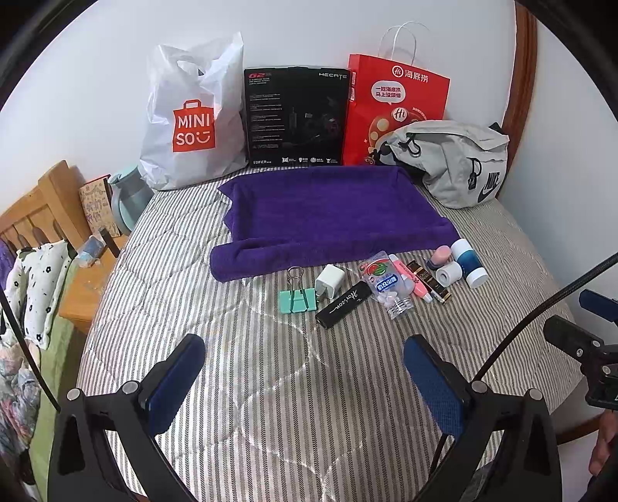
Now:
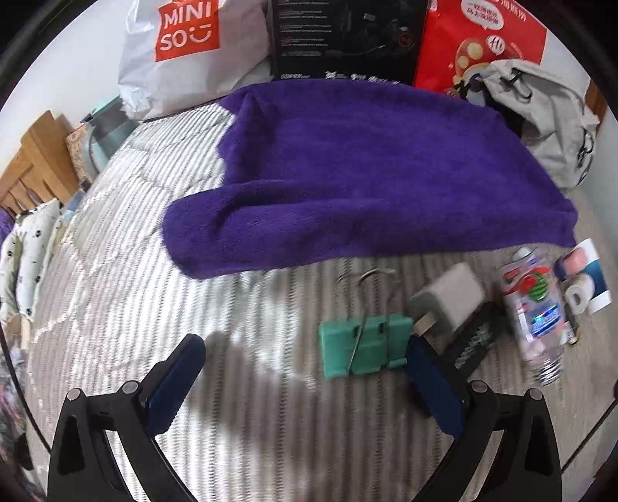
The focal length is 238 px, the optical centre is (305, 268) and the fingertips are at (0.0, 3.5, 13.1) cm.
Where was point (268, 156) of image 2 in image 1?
[252, 224]
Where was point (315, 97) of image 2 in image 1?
[275, 183]
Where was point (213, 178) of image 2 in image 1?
[221, 236]
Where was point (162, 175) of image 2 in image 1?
[189, 232]
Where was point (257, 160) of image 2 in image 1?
[246, 227]
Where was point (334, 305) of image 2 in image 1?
[282, 287]
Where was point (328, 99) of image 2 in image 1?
[283, 183]
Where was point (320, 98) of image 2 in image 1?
[278, 183]
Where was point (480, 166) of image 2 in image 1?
[382, 209]
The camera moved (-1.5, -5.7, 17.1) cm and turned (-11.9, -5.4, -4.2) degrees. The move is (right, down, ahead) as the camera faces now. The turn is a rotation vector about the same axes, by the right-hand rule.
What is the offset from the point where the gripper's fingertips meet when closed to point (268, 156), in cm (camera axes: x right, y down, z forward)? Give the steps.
Same point in image 1: (252, 224)
Lens distortion: too large to triangulate
Estimated depth: about 16.7 cm
Right of the camera: about -2.8 cm
Down from the camera: about -8.6 cm
From the fingertips = (right, down, depth) - fingertips = (-2.8, -8.6, 16.7) - (0.0, 3.5, 13.1) = (-2.8, -12.1, 3.6) cm
Would closing now pinch that exact spot? no
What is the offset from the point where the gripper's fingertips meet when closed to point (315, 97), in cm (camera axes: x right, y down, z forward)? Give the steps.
Same point in image 1: (275, 183)
Lens distortion: too large to triangulate
Estimated depth: about 21.1 cm
Right of the camera: about 1.1 cm
Down from the camera: about -18.8 cm
From the fingertips = (right, down, depth) - fingertips = (1.1, -18.8, 21.1) - (0.0, 3.5, 13.1) = (1.1, -22.3, 8.0) cm
Would closing now pinch that exact spot? no
